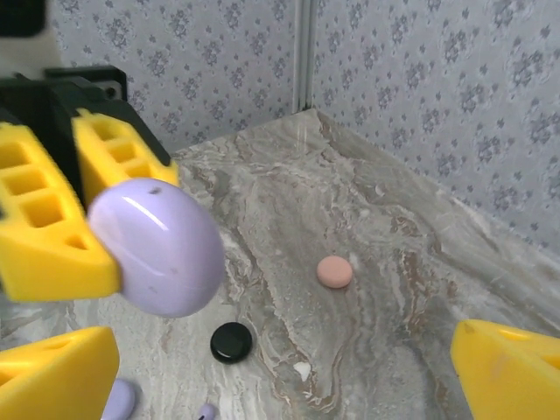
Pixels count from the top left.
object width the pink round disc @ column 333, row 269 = 5 cm.
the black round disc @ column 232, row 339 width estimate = 5 cm.
